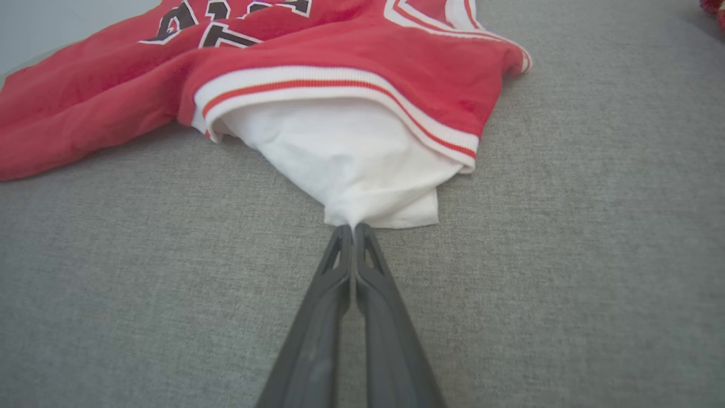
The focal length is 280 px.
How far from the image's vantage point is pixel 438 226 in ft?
0.361

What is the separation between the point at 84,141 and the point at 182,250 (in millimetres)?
101

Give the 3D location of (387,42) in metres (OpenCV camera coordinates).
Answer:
(0.010, -0.083, 0.127)

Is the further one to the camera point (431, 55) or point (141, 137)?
point (141, 137)

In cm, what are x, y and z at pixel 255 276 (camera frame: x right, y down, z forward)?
(-4.4, 2.1, 11.1)

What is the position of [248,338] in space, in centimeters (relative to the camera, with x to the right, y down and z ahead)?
(-4.2, 4.2, 10.0)

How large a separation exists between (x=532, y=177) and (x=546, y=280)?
44 mm

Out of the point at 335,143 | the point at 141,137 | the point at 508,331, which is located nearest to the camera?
the point at 508,331

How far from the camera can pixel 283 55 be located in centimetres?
11.7

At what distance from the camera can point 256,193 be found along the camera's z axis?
132mm

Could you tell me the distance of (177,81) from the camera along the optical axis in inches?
5.47

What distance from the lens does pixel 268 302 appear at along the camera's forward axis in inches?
4.13

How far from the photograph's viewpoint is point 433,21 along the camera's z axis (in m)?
0.163

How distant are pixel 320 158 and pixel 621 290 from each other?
0.118 meters

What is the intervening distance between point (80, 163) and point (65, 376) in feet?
0.432

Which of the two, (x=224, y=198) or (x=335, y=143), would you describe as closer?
(x=335, y=143)

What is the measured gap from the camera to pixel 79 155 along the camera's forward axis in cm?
15.9

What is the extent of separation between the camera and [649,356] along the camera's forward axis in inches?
3.27

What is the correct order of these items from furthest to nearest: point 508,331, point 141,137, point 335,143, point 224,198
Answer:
1. point 141,137
2. point 224,198
3. point 335,143
4. point 508,331

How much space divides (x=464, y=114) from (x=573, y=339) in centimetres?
10.0

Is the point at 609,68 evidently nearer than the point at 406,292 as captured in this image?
No

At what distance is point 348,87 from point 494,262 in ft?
0.284

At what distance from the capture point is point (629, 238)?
97 mm
